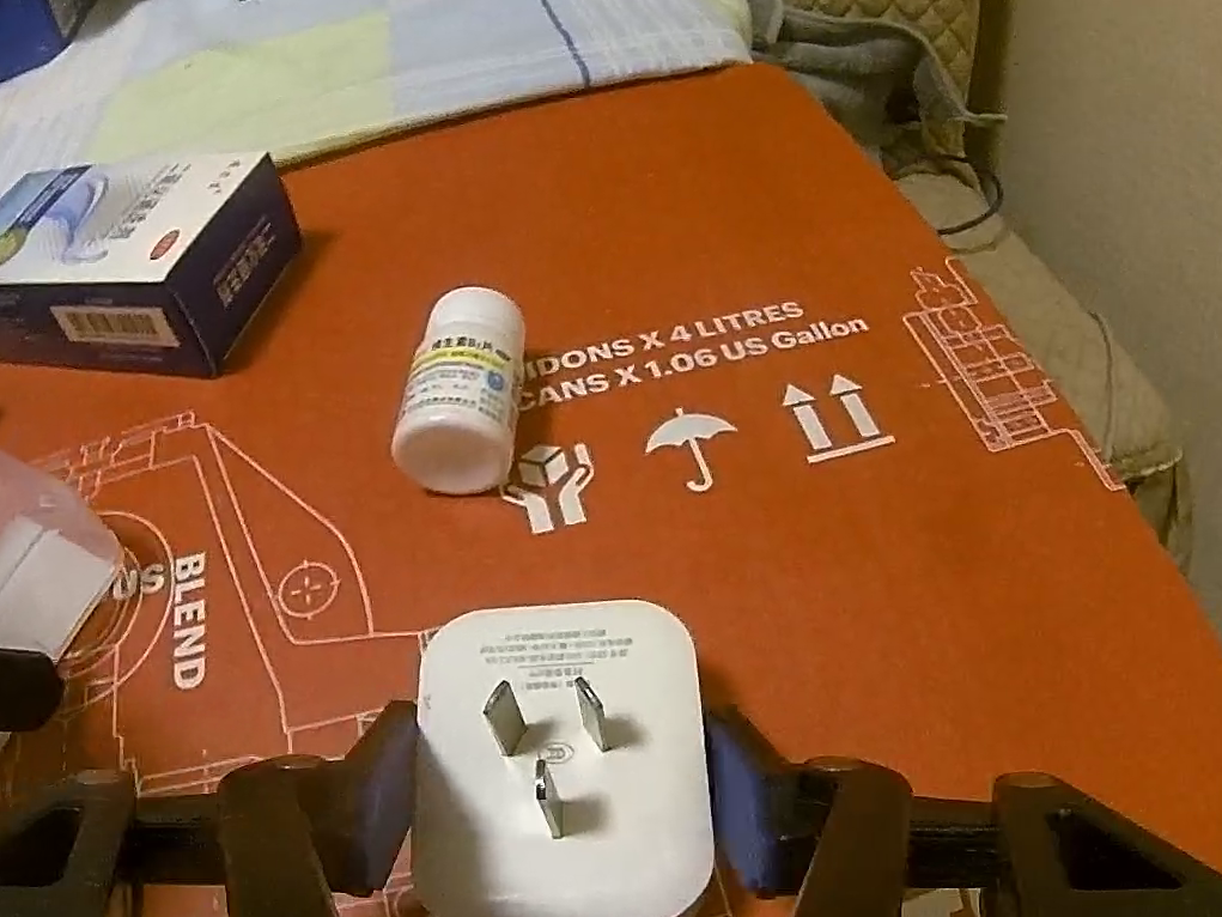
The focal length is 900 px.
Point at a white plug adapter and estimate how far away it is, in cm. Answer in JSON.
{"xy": [563, 778], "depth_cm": 12.9}
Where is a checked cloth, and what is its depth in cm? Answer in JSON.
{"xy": [375, 54], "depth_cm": 36.5}
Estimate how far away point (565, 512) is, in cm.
21.1
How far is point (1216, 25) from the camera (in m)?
0.483
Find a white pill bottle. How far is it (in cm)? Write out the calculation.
Pixel: (461, 389)
Edge pixels: (404, 383), (521, 398)
Apparent size = sqrt((521 - 404)**2 + (398 - 383)**2) = 118 px
True size ~ 2.7 cm
Distance from the camera = focal length * true size / apparent size = 900 * 2.7 / 118 = 20.6 cm
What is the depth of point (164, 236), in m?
0.235
